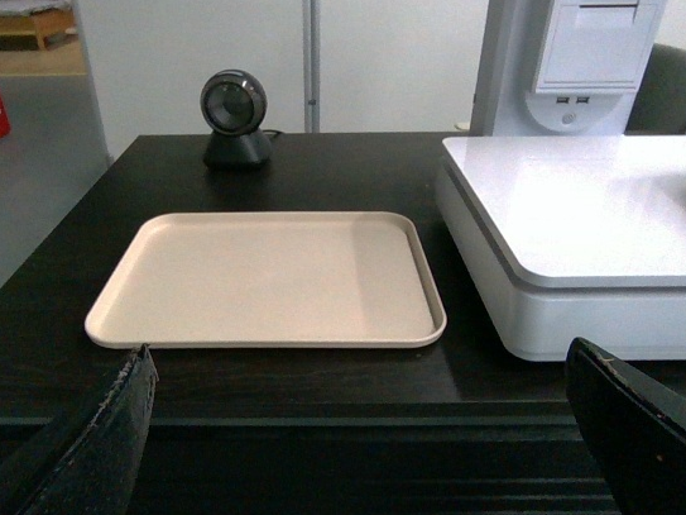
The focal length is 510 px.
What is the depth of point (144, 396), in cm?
9.7
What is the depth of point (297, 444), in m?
0.378
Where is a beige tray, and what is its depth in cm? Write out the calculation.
Location: (231, 279)
Endpoints: (109, 280), (432, 280)
Apparent span = 432 - 109 = 323 px
Actual span ≈ 30.4 cm
Depth = focal length × actual span / apparent span = 510 × 30.4 / 323 = 48.0 cm
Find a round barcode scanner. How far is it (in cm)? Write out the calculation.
Location: (231, 99)
Endpoints: (233, 69), (238, 168)
Apparent span = √((238 - 233)² + (168 - 69)²) = 99 px
Actual span ≈ 13.5 cm
Depth = focal length × actual span / apparent span = 510 × 13.5 / 99 = 69.5 cm
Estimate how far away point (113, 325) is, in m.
0.438
